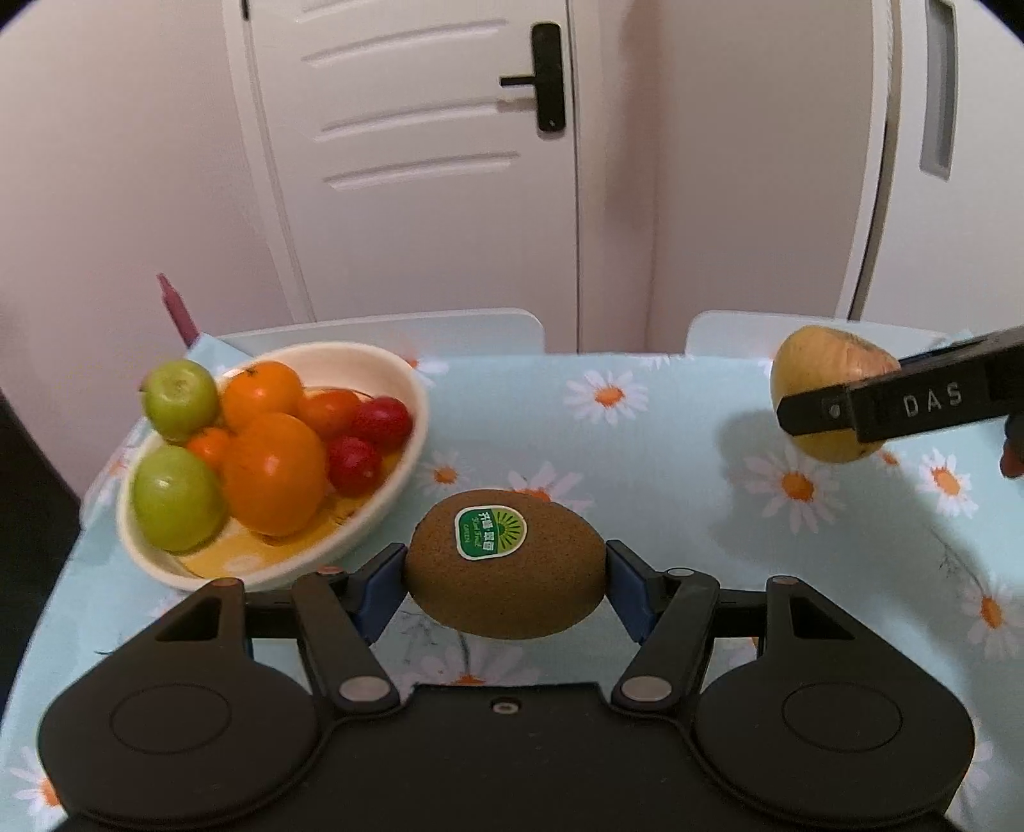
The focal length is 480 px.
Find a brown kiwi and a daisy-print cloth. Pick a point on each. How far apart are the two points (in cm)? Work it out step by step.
Brown kiwi: at (535, 591), depth: about 12.4 cm
Daisy-print cloth: at (670, 452), depth: about 26.2 cm
Difference in the image plane: about 9.2 cm
Depth difference = 26.2 - 12.4 = 13.8 cm
Straight-line distance = sqrt(difference in the image plane^2 + depth difference^2) = sqrt(9.2^2 + 13.8^2) = 16.6 cm
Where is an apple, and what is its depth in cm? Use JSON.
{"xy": [179, 504], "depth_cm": 19.8}
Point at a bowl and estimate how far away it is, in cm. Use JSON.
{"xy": [321, 362], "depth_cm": 31.4}
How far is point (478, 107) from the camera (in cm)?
89.0
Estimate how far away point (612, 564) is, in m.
0.13
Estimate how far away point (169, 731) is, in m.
0.04
